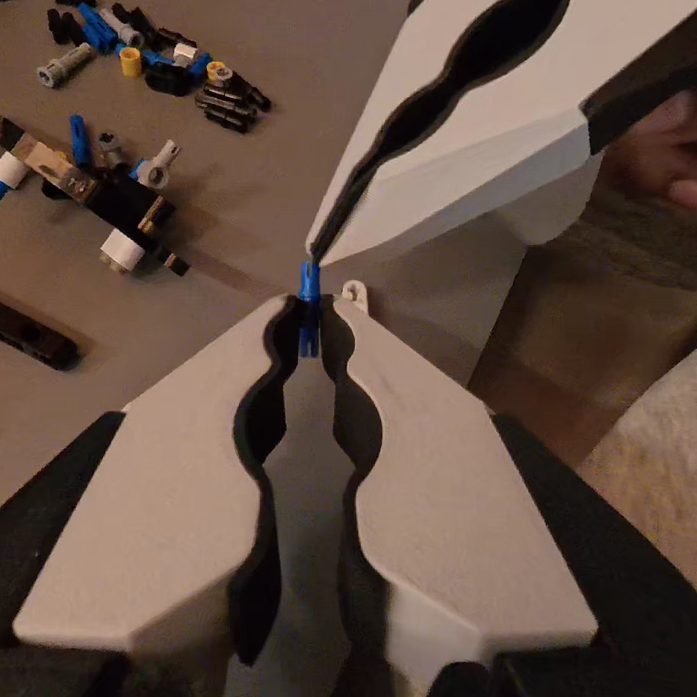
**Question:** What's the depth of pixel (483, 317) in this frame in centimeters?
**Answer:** The camera is 20 centimeters from pixel (483, 317).

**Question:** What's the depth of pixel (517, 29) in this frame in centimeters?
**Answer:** The camera is 15 centimeters from pixel (517, 29).

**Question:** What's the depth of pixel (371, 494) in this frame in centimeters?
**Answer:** The camera is 8 centimeters from pixel (371, 494).

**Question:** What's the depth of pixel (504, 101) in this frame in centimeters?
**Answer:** The camera is 13 centimeters from pixel (504, 101).

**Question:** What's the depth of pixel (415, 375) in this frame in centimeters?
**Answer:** The camera is 11 centimeters from pixel (415, 375).

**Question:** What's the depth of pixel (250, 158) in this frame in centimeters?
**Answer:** The camera is 22 centimeters from pixel (250, 158).

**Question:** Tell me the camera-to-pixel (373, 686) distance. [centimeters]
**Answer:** Approximately 14 centimeters.

